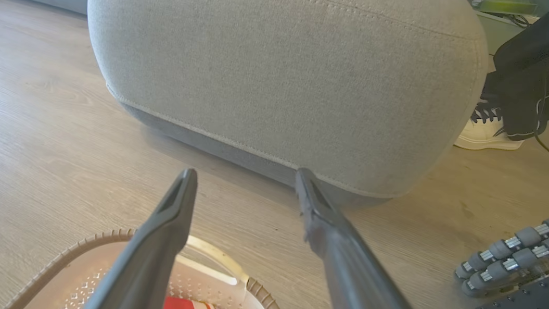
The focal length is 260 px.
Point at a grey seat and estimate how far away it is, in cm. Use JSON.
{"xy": [298, 66], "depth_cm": 29.5}
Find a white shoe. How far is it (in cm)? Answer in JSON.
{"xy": [483, 135], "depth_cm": 67.6}
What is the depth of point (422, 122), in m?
0.28
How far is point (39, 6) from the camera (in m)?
0.99
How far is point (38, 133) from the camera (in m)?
0.52
